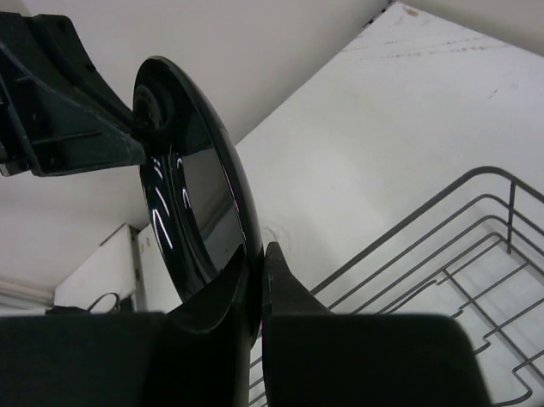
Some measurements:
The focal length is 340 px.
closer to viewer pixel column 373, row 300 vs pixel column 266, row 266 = pixel column 266, row 266
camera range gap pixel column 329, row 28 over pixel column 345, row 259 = 22 centimeters
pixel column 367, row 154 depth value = 49 centimeters
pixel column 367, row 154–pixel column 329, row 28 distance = 32 centimeters
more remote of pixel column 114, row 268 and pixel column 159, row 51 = pixel column 114, row 268
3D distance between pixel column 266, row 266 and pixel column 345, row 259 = 34 centimeters
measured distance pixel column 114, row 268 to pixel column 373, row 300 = 57 centimeters
